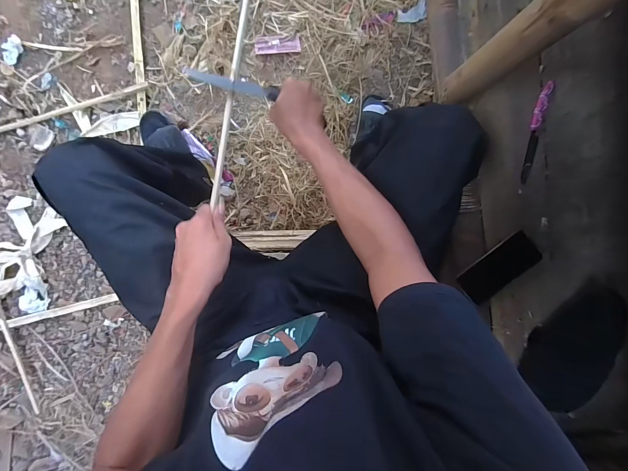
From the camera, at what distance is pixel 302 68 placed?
82.9 centimetres

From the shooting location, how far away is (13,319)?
92.8 centimetres

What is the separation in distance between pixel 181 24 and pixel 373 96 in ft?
1.874

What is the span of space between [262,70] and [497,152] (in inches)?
25.40

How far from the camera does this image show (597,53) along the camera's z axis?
56.7cm

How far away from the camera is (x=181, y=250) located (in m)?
0.365

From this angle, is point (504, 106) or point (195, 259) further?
point (504, 106)

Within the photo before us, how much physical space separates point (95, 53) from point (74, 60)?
0.069 metres

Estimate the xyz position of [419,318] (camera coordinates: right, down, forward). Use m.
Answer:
(0.090, 0.071, 0.253)

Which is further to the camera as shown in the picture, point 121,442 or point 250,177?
point 250,177

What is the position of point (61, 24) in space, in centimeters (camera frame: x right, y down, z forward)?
(-70.7, -59.0, 83.2)

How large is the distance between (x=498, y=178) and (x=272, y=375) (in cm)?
56.2

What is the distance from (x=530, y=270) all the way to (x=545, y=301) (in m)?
0.074

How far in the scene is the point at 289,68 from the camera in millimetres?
836

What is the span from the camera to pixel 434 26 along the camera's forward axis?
0.587 m

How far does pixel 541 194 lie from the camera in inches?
23.50

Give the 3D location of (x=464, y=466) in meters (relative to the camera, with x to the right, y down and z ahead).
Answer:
(0.082, 0.126, 0.162)

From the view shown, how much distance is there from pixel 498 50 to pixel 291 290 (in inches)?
17.86

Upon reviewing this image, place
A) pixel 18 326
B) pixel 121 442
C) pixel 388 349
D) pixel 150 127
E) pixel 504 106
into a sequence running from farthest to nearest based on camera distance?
1. pixel 18 326
2. pixel 150 127
3. pixel 504 106
4. pixel 121 442
5. pixel 388 349

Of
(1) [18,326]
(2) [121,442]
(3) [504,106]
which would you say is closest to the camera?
(2) [121,442]

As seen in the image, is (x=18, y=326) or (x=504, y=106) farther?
(x=18, y=326)

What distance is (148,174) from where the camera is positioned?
1.529 ft

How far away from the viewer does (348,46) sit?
2.647 feet
